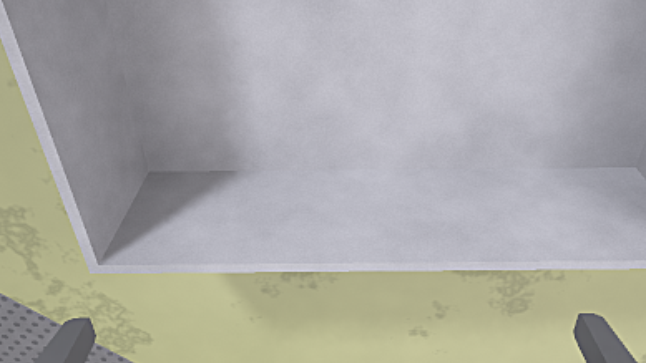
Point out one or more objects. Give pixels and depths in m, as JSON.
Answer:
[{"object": "bin", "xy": [415, 70], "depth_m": 0.248}]

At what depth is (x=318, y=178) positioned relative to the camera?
0.899 ft

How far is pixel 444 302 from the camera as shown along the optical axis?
0.336 metres

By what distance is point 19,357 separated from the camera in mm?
1401

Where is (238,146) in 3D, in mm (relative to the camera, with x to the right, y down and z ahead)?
(-42, -17, 274)

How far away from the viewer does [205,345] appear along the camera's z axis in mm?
364

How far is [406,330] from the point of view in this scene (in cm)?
35.1

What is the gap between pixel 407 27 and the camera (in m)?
0.237

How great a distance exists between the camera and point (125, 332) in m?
0.359

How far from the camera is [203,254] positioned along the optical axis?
0.750 ft

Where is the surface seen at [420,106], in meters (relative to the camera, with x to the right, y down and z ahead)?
(0.047, -0.036, 0.258)
